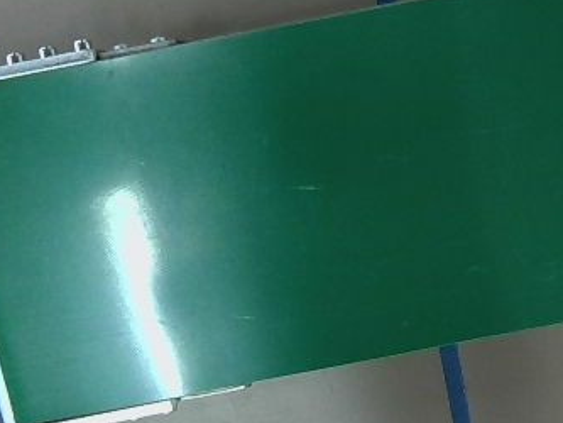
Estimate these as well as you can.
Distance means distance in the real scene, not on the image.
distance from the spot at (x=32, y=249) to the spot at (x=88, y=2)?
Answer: 129 millimetres
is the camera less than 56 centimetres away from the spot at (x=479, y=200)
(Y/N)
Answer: Y
